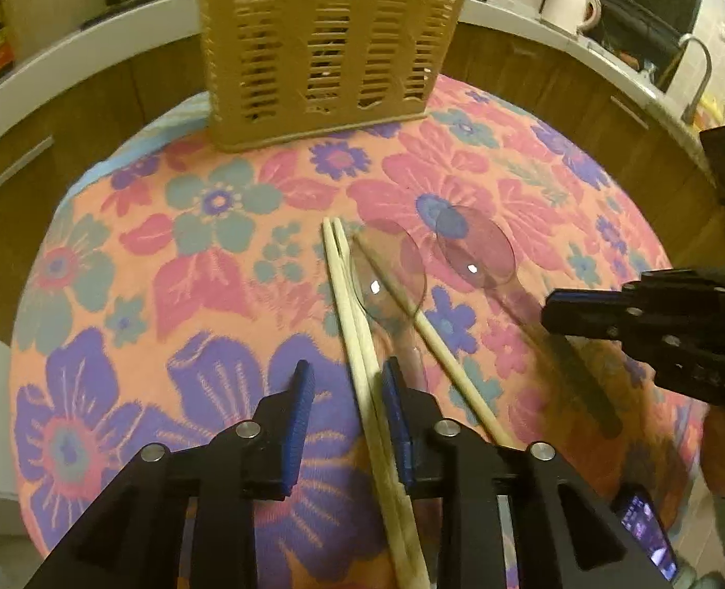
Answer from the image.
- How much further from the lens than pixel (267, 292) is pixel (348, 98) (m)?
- 0.052 m.
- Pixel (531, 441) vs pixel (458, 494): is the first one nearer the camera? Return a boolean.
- False
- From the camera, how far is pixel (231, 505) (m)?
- Pixel (231, 505) sits about 0.052 m away.
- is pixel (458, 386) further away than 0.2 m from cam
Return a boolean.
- False
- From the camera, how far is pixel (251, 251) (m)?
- 0.153 m.
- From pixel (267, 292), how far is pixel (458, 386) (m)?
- approx 0.099 m
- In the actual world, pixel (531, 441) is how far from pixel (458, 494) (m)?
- About 0.099 m.
